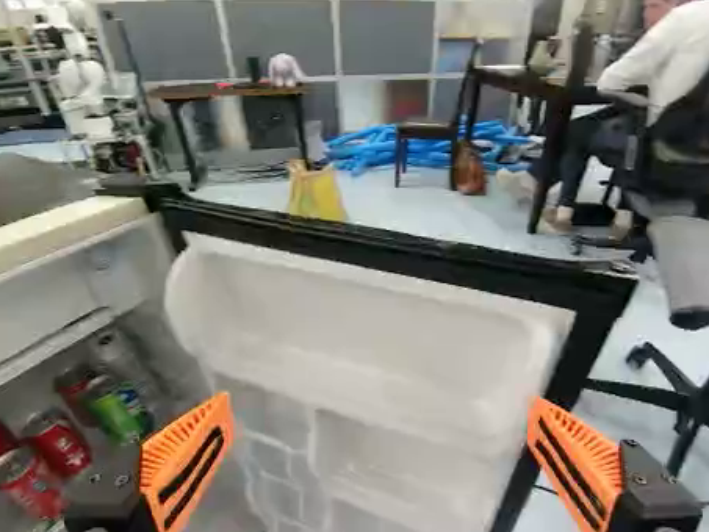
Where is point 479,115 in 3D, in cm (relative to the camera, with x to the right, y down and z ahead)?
(122.4, -144.3, 381.2)

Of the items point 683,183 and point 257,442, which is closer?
point 257,442

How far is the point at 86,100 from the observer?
100.55 inches

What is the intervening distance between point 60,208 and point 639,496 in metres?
0.51

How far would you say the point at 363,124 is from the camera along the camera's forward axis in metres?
3.65

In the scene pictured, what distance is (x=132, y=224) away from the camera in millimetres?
432

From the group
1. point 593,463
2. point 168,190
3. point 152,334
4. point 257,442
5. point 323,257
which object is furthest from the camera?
point 152,334

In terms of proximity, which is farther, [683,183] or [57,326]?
[683,183]

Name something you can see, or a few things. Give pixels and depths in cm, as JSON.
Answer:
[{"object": "cans", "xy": [53, 443], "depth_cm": 52.6}]

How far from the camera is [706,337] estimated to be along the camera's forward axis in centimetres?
135.6

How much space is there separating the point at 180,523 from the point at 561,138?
7.663ft

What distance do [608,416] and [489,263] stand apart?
44.60 inches

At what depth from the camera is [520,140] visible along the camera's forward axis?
3.40 meters

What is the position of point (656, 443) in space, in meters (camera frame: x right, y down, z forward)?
(0.885, 0.516, 0.967)

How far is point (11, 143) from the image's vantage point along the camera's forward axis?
4.38 m

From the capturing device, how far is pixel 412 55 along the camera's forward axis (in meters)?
3.49

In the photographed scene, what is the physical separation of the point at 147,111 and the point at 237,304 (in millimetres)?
3118

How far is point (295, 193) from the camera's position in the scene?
2506 millimetres
